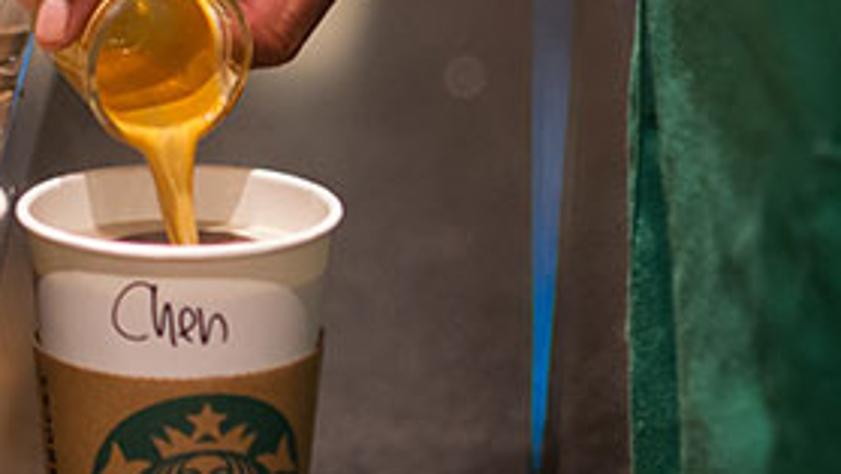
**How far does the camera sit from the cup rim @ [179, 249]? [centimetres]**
106

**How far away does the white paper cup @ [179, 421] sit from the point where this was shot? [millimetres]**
1068

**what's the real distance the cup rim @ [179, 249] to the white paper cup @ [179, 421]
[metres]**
0.05

